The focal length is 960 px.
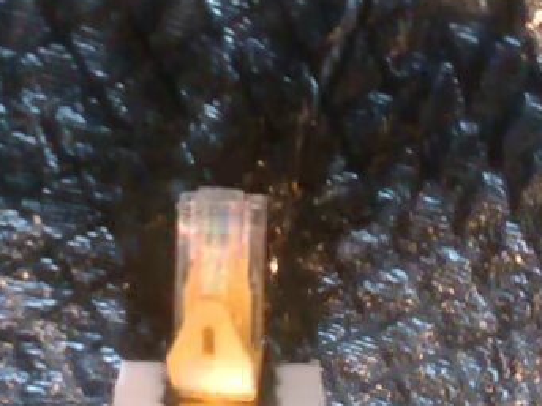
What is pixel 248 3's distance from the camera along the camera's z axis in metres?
0.113

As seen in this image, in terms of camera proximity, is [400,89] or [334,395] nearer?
[400,89]

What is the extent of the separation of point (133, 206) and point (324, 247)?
0.027m

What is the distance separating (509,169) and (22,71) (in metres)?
0.064

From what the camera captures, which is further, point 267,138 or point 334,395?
point 334,395

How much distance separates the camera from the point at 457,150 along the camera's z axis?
0.416ft

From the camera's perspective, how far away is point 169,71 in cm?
11.7

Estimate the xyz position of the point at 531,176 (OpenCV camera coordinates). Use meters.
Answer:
(0.035, -0.004, 0.130)

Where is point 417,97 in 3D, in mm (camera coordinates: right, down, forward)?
(19, -13, 122)

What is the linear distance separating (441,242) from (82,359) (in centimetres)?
5.3

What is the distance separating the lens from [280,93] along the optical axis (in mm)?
120

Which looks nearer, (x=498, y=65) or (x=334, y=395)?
(x=498, y=65)

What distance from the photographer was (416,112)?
12.3 cm

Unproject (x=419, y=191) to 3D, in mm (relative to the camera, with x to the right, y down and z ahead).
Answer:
(20, -1, 129)

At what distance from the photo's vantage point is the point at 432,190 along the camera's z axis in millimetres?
129

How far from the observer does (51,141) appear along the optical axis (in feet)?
0.391

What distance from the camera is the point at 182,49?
115 millimetres

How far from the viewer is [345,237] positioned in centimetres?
13.1

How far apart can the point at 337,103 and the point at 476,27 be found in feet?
0.063

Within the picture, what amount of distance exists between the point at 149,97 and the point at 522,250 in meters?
0.056

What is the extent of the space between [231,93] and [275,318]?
0.035 metres
